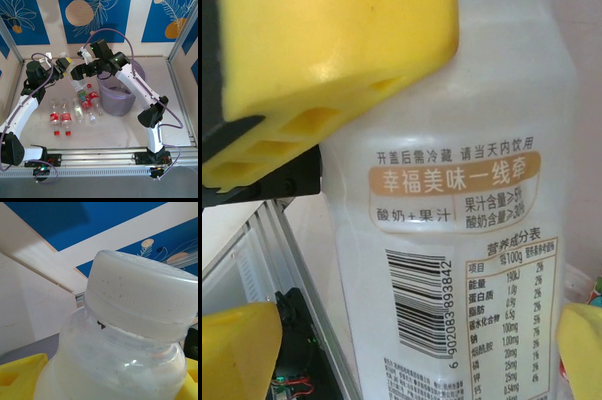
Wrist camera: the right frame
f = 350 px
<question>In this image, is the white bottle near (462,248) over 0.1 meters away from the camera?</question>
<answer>no</answer>
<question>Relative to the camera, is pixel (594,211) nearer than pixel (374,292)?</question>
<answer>no</answer>
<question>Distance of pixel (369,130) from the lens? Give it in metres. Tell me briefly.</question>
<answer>It's about 0.066 meters away.</answer>
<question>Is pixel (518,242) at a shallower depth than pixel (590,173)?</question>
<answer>yes</answer>
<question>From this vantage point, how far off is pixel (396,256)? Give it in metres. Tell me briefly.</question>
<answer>Looks like 0.077 meters.</answer>
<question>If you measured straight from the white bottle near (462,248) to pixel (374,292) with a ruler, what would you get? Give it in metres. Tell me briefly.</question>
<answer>~0.027 meters</answer>
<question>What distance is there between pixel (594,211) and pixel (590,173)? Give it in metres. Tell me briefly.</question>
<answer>approx 0.045 meters</answer>
